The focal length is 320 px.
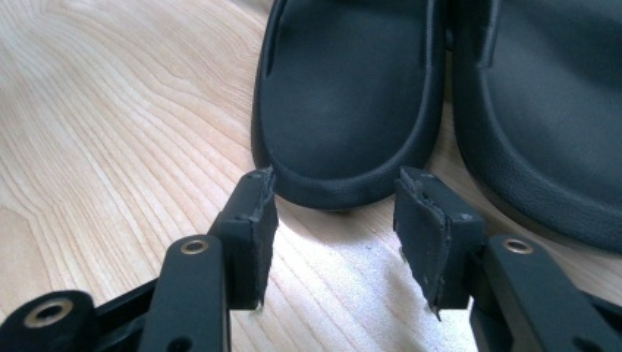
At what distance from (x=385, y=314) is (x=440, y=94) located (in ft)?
0.32

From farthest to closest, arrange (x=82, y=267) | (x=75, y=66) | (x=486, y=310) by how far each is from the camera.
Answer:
(x=75, y=66) → (x=82, y=267) → (x=486, y=310)

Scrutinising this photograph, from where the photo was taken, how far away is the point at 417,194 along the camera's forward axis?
0.09 metres

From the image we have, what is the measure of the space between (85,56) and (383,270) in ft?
0.93

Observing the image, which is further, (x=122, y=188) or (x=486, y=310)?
(x=122, y=188)

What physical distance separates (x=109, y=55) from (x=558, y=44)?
29.6 centimetres

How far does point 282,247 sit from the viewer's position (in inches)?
5.56

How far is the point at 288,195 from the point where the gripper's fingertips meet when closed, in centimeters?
2.9

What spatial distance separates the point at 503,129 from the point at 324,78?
83 millimetres

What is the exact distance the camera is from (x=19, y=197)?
7.17 inches

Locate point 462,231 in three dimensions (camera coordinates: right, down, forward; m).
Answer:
(0.034, 0.012, 0.071)

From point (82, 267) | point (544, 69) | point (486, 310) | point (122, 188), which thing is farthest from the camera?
point (122, 188)

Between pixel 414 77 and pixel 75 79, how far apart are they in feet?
0.82

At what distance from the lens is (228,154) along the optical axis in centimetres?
17.6

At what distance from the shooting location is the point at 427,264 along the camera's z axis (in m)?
0.08

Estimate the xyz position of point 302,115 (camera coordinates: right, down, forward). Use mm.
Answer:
(-3, -28, 147)

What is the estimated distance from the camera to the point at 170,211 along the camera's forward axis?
0.16m

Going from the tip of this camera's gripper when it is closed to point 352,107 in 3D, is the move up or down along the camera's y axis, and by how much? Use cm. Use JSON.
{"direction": "up", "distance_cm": 3.7}

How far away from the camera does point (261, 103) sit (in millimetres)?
155

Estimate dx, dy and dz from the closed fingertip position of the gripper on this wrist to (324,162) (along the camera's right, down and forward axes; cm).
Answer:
(-0.3, -1.2, 2.0)

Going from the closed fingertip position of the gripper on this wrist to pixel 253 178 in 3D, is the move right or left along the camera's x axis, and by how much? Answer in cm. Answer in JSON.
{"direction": "left", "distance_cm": 2.5}

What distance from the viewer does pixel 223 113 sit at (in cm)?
19.6

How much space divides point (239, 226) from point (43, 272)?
143 millimetres

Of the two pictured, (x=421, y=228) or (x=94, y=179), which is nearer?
(x=421, y=228)

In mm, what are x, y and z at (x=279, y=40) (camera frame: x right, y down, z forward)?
(-16, -72, 169)

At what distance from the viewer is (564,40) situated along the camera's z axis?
0.13 metres
